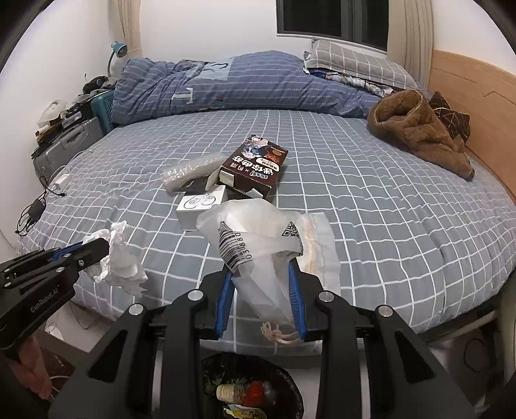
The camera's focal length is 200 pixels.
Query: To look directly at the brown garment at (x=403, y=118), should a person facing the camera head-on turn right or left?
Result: Left
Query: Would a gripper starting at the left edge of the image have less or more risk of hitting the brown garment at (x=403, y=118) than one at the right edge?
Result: Less
